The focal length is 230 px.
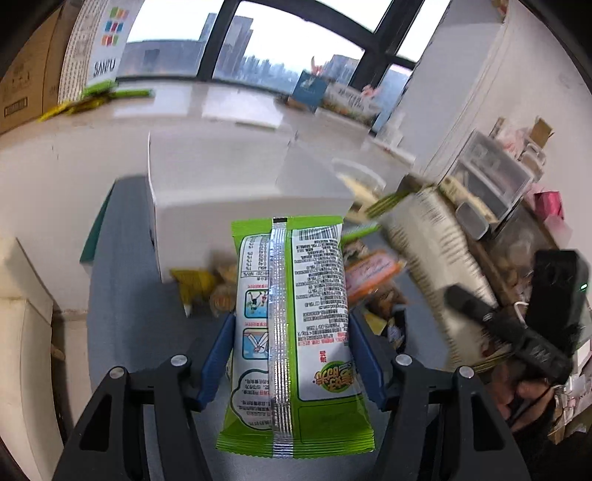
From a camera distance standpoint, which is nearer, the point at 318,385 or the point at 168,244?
the point at 318,385

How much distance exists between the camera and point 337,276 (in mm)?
122

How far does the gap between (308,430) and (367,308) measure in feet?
0.788

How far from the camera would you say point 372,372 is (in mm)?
76

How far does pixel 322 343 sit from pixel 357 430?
0.050 m

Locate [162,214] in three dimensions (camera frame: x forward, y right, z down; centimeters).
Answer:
(18.6, -12.0, -3.9)

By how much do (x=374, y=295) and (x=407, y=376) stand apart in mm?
275

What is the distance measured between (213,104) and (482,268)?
84.1 centimetres

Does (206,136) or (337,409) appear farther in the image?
(206,136)

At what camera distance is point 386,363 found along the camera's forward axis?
7.5 cm

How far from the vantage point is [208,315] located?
25.9 centimetres

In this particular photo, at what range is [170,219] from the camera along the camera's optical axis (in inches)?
7.68

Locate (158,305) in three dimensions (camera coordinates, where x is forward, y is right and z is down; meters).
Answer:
(0.239, -0.162, 0.060)

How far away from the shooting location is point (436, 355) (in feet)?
1.128

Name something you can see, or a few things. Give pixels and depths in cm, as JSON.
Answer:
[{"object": "grey table", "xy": [122, 259], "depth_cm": 25.3}, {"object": "green seaweed-style packet", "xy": [292, 333], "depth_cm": 10.7}, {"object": "open white cardboard box", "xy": [221, 177], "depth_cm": 41.3}]

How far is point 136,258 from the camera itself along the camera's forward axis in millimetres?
264

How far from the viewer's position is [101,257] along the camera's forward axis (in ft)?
0.784

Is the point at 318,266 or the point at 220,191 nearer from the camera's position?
the point at 318,266
